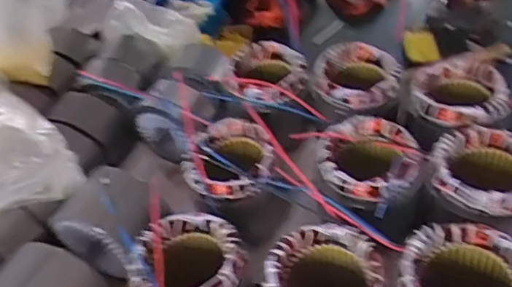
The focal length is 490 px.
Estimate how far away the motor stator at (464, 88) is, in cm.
78.9
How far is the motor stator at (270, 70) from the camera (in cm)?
87.6
